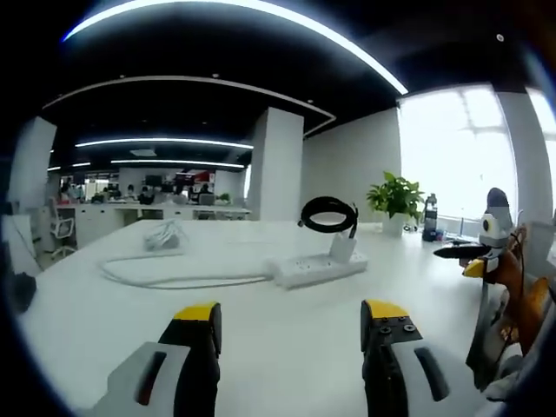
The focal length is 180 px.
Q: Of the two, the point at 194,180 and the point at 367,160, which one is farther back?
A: The point at 194,180 is deeper.
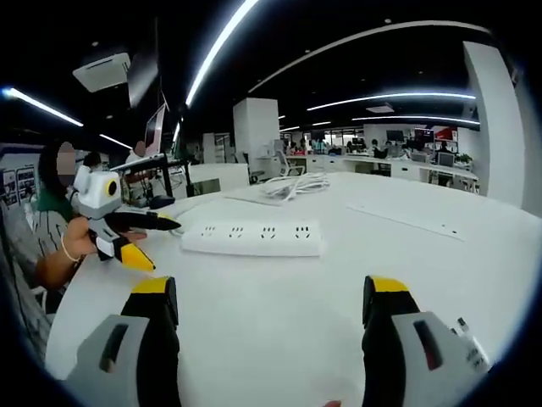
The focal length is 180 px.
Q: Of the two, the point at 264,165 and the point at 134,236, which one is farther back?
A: The point at 264,165 is deeper.
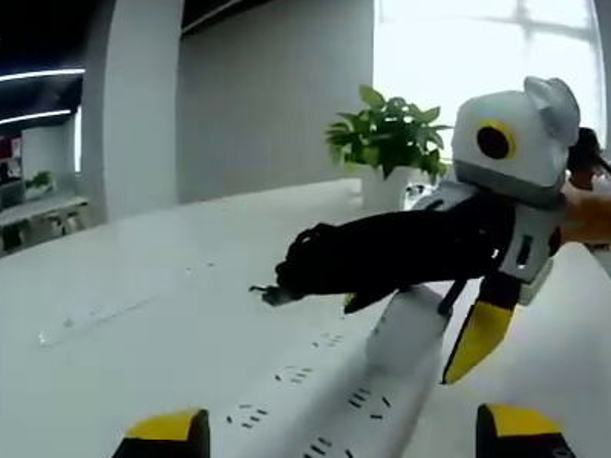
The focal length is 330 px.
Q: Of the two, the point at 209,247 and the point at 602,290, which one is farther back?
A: The point at 209,247 is deeper.
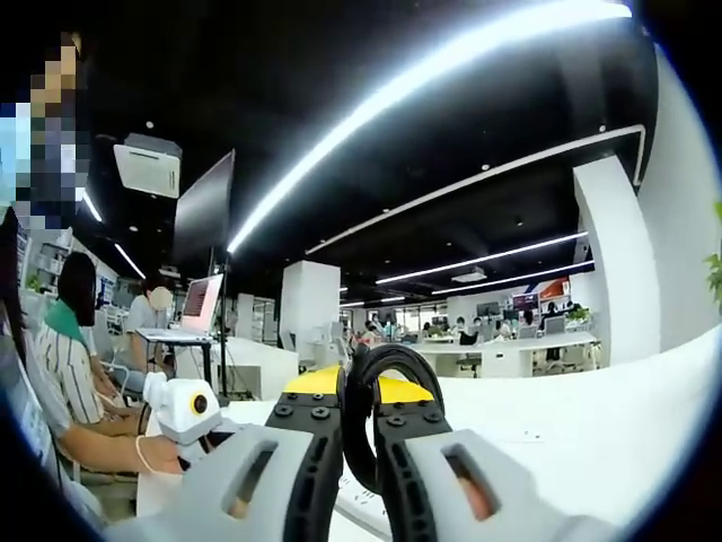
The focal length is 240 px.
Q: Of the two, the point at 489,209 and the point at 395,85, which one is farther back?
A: The point at 489,209 is deeper.
